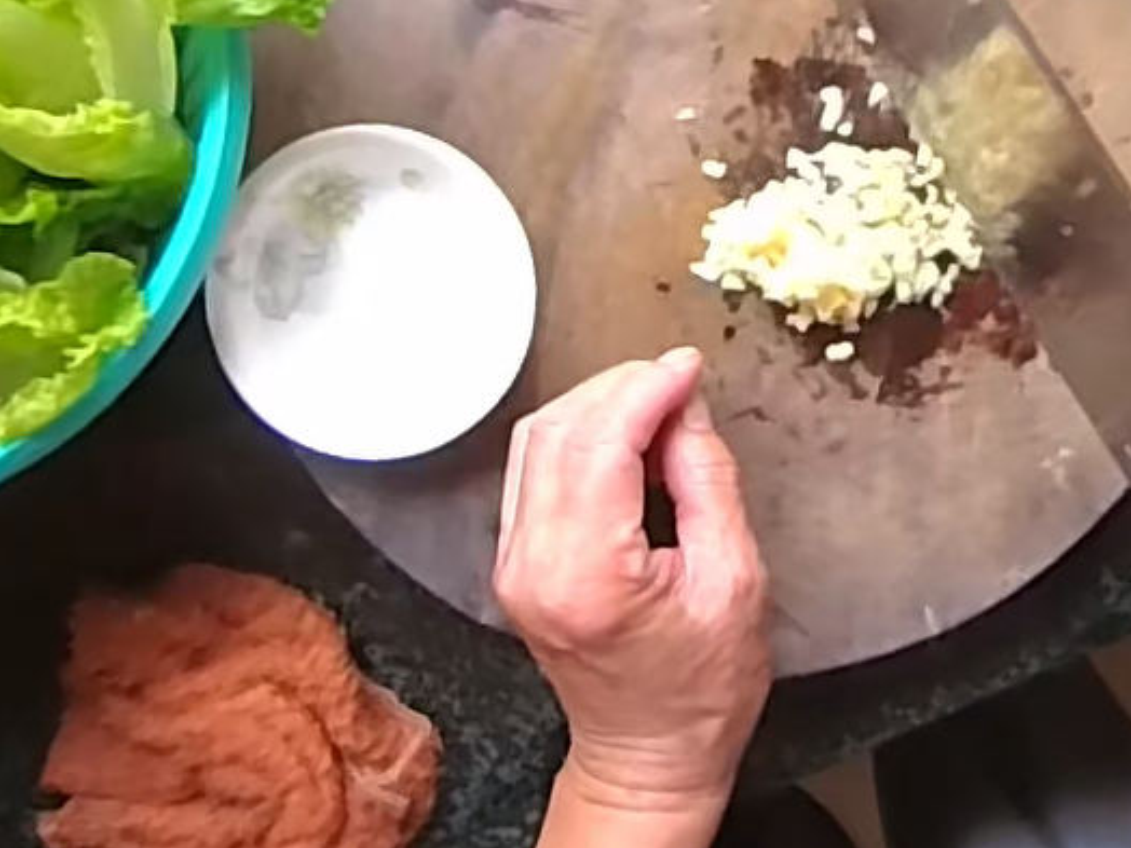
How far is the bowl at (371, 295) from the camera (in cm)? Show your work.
Edge pixels: (371, 125), (371, 464)
Real span ≈ 10.3 cm
Span in the image = 464 - 125 = 339 px
Focal length ≈ 1240 px
Depth = focal length · real span / span in the image = 1240 · 10.3 / 339 = 37.7 cm
